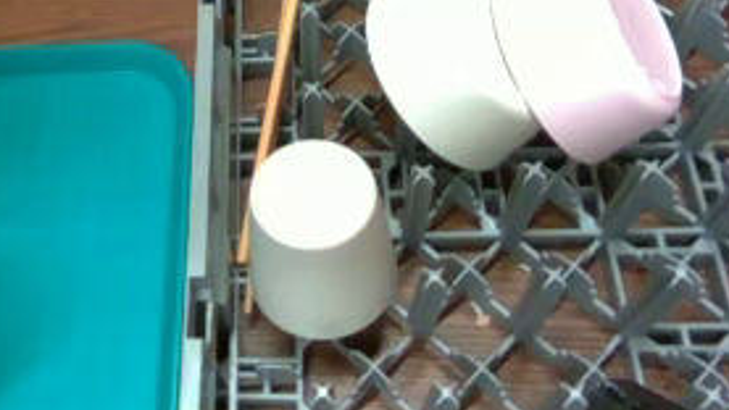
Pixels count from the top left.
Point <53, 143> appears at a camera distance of 534 millimetres.
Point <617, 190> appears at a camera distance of 522 millimetres.
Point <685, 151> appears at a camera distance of 530 millimetres.
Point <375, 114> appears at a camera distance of 538 millimetres.
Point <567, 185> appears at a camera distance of 516 millimetres.
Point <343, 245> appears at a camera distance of 381 millimetres.
